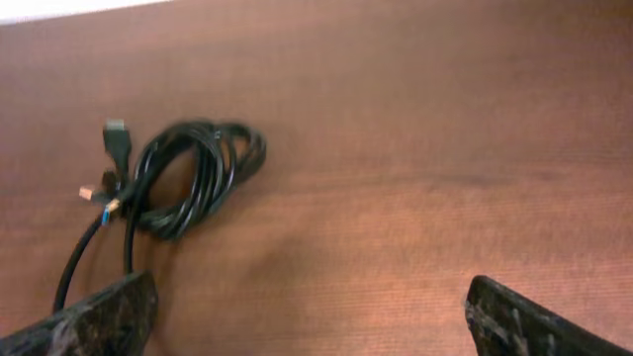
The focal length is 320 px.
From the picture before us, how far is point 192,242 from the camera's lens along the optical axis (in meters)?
0.252

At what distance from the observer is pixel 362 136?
299 mm

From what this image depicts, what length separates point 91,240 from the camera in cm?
26.3

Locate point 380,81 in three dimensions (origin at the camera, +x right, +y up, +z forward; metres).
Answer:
(0.072, 0.102, 0.344)

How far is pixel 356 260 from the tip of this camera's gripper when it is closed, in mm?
140

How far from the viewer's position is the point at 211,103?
0.356m

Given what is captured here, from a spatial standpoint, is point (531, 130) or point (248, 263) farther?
point (531, 130)

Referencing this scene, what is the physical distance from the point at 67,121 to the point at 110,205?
17.6cm

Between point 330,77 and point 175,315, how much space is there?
27.4cm

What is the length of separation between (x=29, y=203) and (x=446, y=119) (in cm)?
39.7

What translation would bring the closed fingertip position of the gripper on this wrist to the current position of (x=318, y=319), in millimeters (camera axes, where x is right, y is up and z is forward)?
(4, -58, 113)

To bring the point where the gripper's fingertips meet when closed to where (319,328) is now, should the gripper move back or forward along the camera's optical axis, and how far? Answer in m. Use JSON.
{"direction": "forward", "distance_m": 0.110}

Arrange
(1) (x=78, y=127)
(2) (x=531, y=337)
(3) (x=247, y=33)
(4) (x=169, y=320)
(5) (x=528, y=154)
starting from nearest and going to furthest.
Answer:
(2) (x=531, y=337)
(4) (x=169, y=320)
(5) (x=528, y=154)
(1) (x=78, y=127)
(3) (x=247, y=33)

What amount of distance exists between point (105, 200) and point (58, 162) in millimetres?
96

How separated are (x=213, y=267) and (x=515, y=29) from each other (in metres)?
0.418

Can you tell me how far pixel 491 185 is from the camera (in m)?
0.253

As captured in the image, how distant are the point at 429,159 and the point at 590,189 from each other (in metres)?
0.119

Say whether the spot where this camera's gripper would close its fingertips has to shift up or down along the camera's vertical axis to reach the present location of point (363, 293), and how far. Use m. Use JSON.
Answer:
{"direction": "down", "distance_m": 0.043}

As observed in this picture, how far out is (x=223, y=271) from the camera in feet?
0.771

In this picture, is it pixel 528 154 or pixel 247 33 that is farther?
pixel 247 33

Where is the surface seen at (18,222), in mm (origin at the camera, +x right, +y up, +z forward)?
(-263, -41, 283)

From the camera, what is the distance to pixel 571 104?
29.5 centimetres

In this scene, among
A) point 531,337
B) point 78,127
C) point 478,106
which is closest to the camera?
point 531,337

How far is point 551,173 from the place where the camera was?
0.831ft

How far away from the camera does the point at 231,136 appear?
0.302 m

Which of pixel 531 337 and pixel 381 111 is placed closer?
pixel 531 337

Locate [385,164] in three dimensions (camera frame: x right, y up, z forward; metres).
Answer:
(0.062, 0.010, 0.277)
